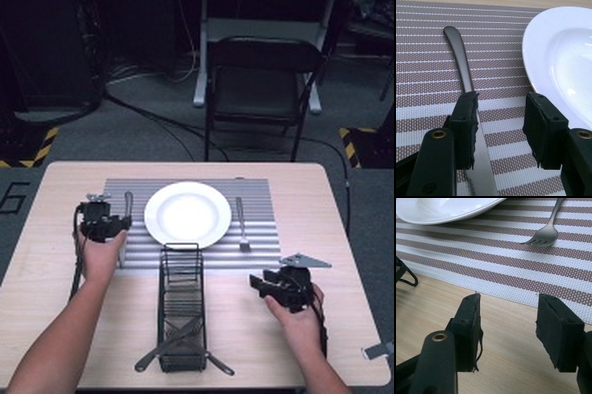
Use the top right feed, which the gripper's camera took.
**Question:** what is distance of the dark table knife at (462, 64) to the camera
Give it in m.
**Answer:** 0.182 meters.

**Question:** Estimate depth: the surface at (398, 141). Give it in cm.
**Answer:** 13.5 centimeters.

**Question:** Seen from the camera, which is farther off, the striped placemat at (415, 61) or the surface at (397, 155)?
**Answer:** The striped placemat at (415, 61).

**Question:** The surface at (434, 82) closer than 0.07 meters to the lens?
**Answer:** No.

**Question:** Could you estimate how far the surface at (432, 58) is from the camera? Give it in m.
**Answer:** 0.183 meters.

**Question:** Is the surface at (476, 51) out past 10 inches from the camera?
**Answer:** No.

